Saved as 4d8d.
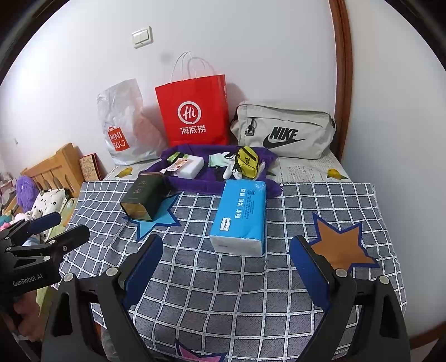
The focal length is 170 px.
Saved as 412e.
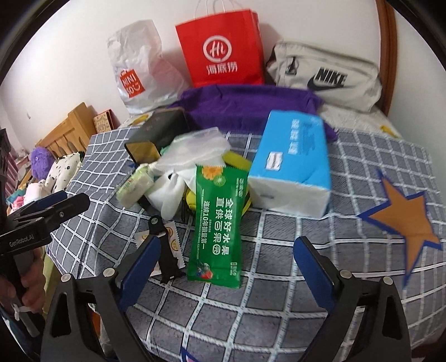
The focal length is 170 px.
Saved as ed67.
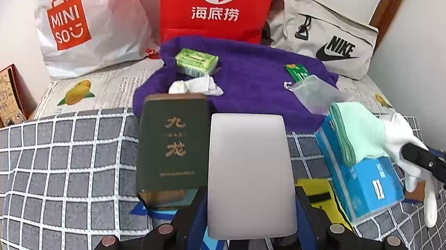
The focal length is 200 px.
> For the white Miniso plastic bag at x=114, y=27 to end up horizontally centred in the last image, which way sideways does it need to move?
Right.
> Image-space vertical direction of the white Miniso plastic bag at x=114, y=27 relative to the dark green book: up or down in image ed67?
Up.
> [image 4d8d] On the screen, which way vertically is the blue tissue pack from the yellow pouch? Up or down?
Down.
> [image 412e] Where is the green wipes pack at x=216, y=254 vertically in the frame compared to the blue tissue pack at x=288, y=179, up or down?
Down.
